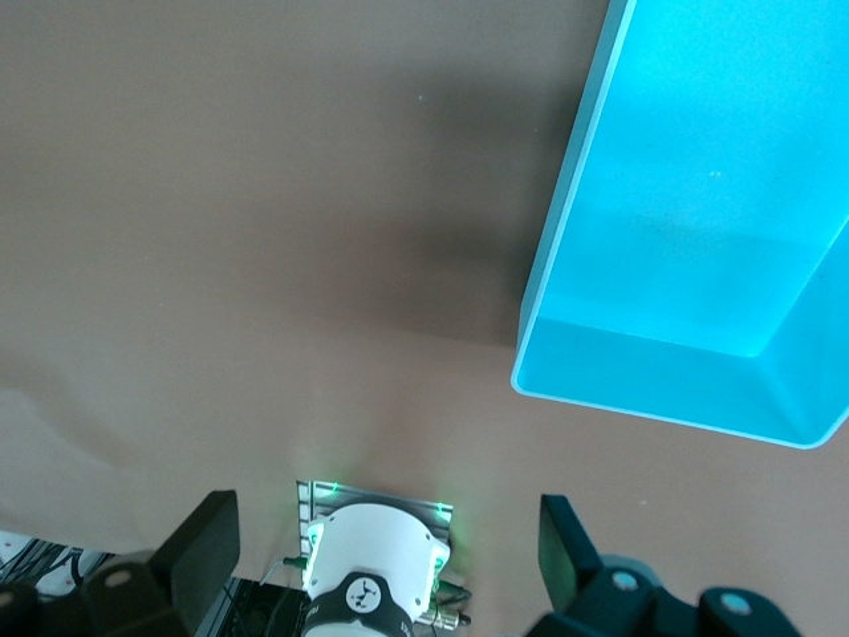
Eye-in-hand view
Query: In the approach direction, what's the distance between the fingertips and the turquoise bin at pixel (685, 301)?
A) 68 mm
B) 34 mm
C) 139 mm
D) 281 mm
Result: D
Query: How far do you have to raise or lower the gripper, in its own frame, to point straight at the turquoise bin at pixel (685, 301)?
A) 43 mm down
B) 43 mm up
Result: B
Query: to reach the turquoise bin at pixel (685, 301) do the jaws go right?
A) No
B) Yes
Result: B
